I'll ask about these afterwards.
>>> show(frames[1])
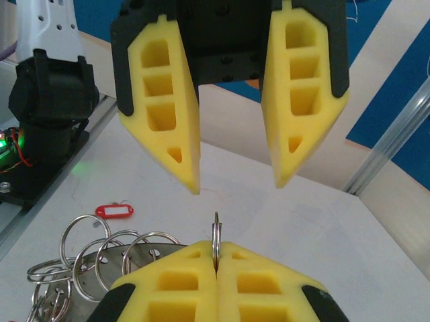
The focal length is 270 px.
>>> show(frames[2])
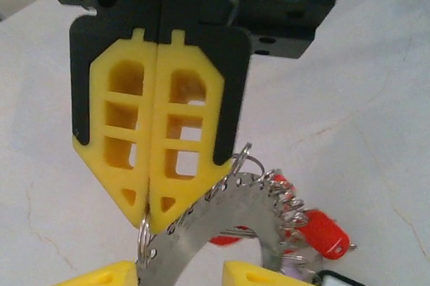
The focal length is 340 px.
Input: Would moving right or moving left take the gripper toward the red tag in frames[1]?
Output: left
